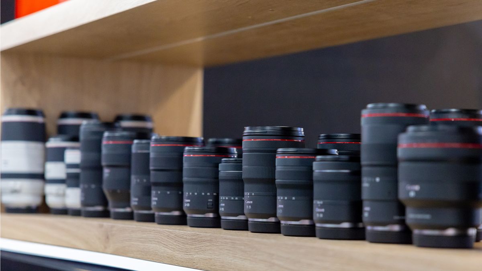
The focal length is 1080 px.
Query: Please tell me how long the black camera lens at pixel [385, 169] is. Answer in a sentence.
Result: I'd put the black camera lens at pixel [385, 169] at 0.16 m.
